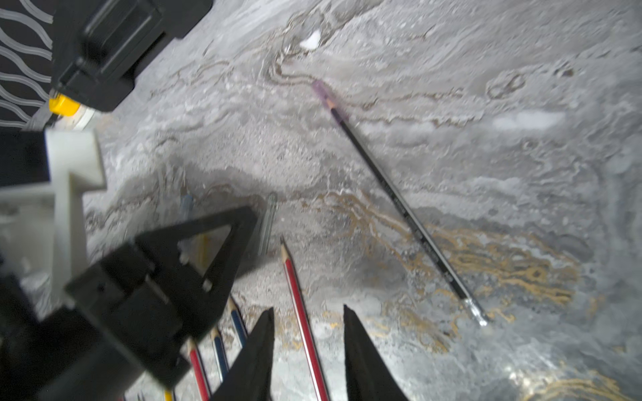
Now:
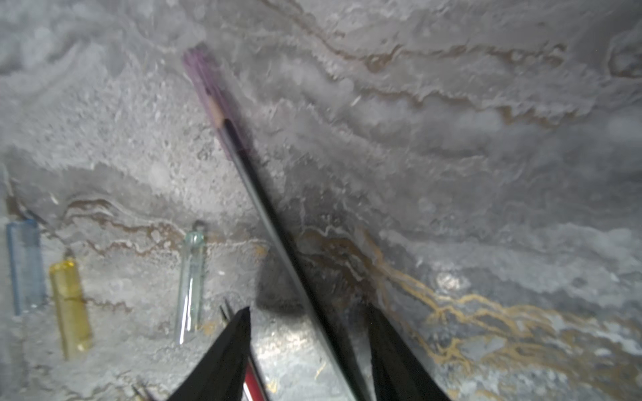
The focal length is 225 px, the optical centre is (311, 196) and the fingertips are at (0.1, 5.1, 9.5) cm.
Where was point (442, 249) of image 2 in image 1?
[406, 197]
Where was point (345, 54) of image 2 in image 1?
[352, 104]
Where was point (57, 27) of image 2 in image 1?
[221, 107]
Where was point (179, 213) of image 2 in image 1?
[264, 188]
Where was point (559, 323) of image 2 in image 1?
[484, 239]
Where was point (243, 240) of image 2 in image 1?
[296, 200]
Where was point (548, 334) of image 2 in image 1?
[478, 247]
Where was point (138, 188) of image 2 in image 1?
[246, 176]
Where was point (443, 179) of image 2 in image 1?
[404, 159]
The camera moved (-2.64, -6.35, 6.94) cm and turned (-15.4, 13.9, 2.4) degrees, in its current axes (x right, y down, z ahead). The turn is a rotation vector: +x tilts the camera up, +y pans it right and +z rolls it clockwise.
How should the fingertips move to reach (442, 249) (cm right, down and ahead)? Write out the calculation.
Match in image 1: (406, 197)
Lens distortion: small
Without the rotation = (406, 197) rotated by (15.4, -13.9, -2.4) degrees = (347, 134)
Parallax in y = 134 - 249 = -115 px
Pixels from centre = 134 - 196 = -62 px
Depth = (focal length * move down - pixels from centre * move ahead) / parallax = (225 * (-6.35) - (-62) * 6.94) / (-115) = (-1428.75 - (-430.28)) / (-115) = -998.47 / (-115) = 8.7 cm
Right of the camera ~ 5.1 cm
Down from the camera ~ 1.9 cm
From the fingertips = (right, down, depth) - fingertips = (5.1, 1.9, 8.7) - (0.1, 5.1, 9.5) = (5.0, -3.2, -0.8) cm
Between the fingers? no
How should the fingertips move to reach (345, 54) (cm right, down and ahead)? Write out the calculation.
Match in image 1: (352, 104)
Lens distortion: small
Without the rotation = (352, 104) rotated by (15.4, -13.9, -2.4) degrees = (293, 24)
Parallax in x = 293 - 345 = -52 px
Pixels from centre = 293 - 311 = -18 px
Depth = (focal length * move right - pixels from centre * move ahead) / parallax = (225 * (-2.64) - (-18) * 6.94) / (-52) = (-594 - (-124.92)) / (-52) = -469.08 / (-52) = 9.0 cm
Right of the camera ~ 1.4 cm
Down from the camera ~ -5.3 cm
From the fingertips = (right, down, depth) - fingertips = (1.4, -5.3, 9.0) - (0.1, 5.1, 9.5) = (1.3, -10.4, -0.5) cm
Between the fingers? no
